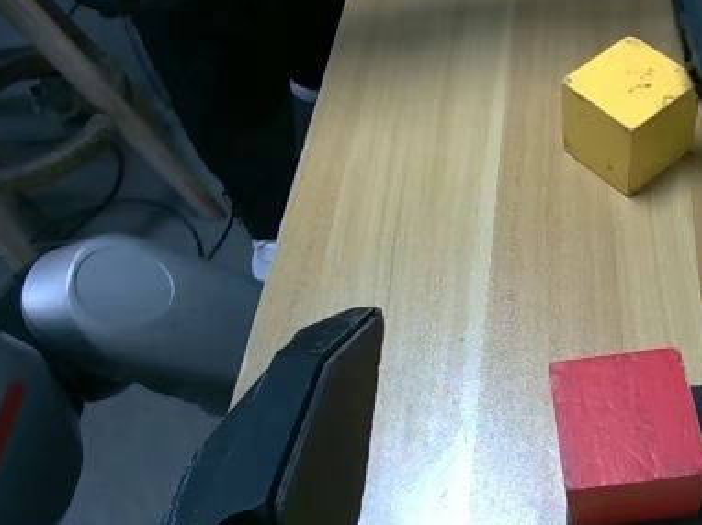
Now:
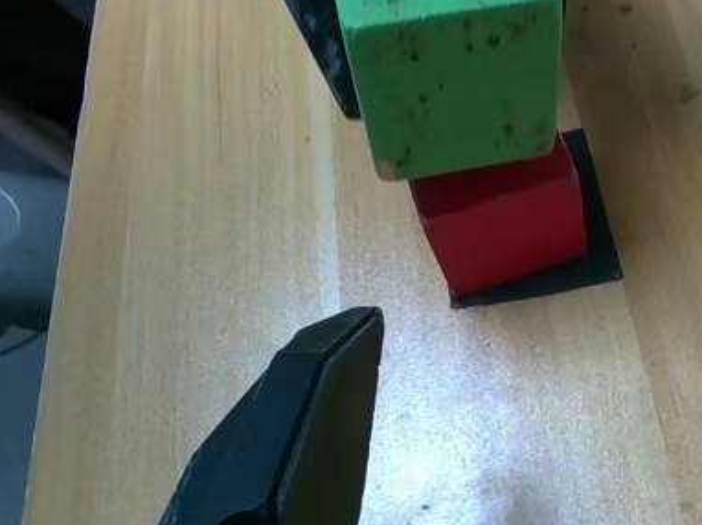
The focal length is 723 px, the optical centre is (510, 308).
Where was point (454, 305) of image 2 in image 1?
out of view
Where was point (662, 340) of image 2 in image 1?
out of view
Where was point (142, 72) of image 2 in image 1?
[330, 240]
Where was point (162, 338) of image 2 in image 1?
hidden
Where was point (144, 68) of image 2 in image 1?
[332, 237]
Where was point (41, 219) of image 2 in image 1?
[190, 297]
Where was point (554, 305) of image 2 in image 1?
out of view
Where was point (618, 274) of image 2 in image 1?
out of view
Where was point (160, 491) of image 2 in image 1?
out of view
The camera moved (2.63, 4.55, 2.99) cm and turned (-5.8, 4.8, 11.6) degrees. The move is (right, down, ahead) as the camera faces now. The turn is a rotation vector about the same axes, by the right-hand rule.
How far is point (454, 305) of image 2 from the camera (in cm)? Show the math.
Match in image 1: out of view, so can't triangulate
Depth ≈ 19.7 cm
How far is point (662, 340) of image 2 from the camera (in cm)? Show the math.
Match in image 1: out of view, so can't triangulate
Depth ≈ 18.4 cm
